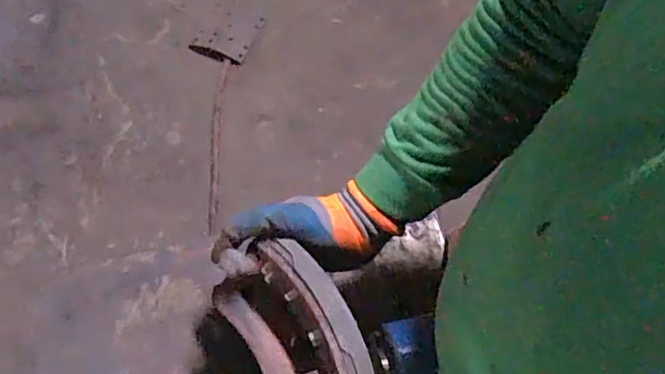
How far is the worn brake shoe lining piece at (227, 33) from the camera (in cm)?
172.7
